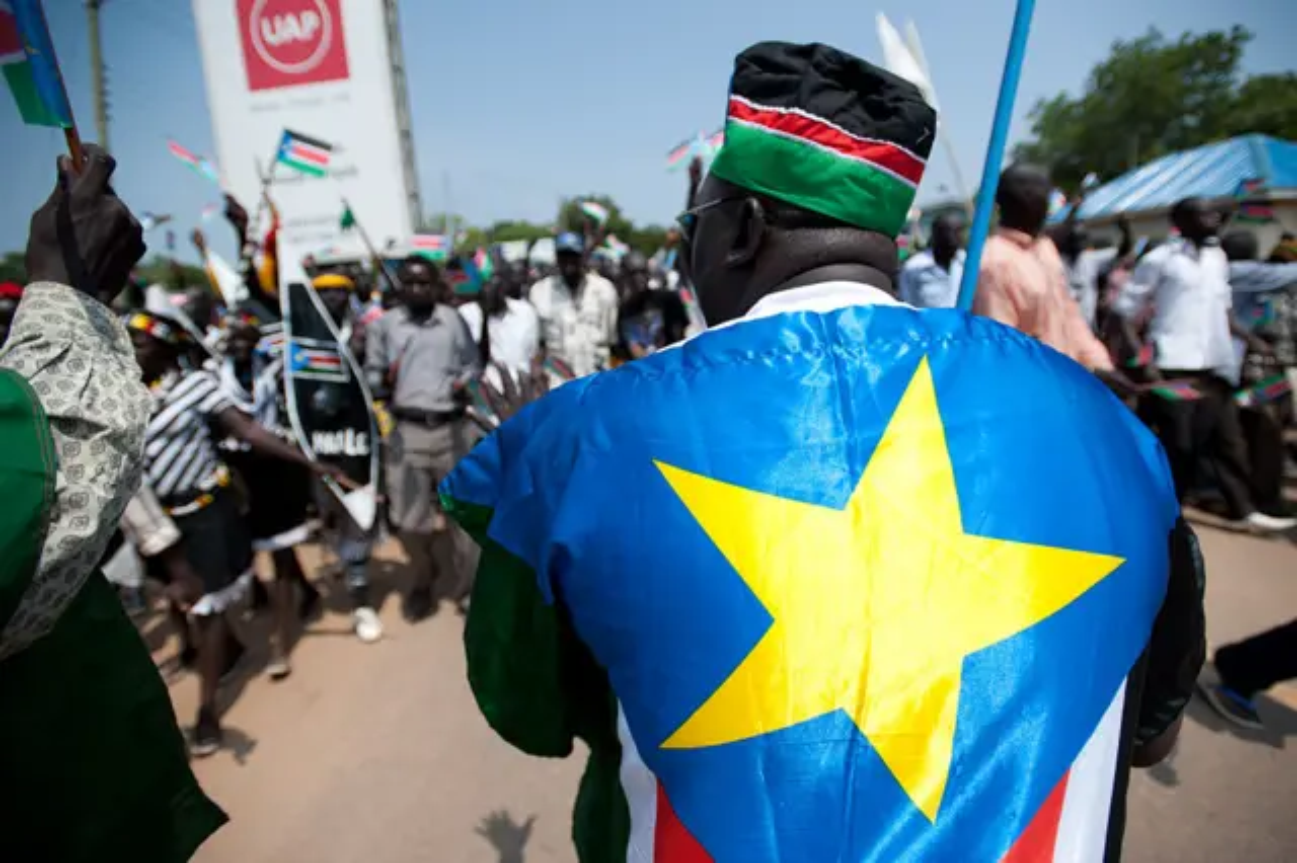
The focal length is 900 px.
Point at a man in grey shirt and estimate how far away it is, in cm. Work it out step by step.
Position in the image: (422, 420)
Opposite edges: (418, 258), (422, 618)
Span in pixels = √((422 − 418)² + (618 − 258)²) = 360 px
True span ≈ 162.9 cm
Distance from the camera = focal length × true span ÷ span in pixels = 900 × 162.9 ÷ 360 = 407.2 cm
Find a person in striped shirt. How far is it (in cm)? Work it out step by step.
Position in the image: (199, 491)
Opposite edges: (171, 321), (219, 746)
Span in pixels = √((219 − 171)² + (746 − 321)²) = 428 px
True span ≈ 150.2 cm
Distance from the camera = focal length × true span ÷ span in pixels = 900 × 150.2 ÷ 428 = 315.8 cm
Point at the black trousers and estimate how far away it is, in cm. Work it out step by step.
Position in the image: (1204, 438)
Opposite edges: (1170, 369), (1243, 517)
Span in pixels = √((1243 − 1170)² + (517 − 369)²) = 165 px
True span ≈ 85.1 cm
Distance from the camera = focal length × true span ÷ span in pixels = 900 × 85.1 ÷ 165 = 464.2 cm
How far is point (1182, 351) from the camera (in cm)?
435.1
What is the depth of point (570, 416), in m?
1.402
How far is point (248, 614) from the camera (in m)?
4.246
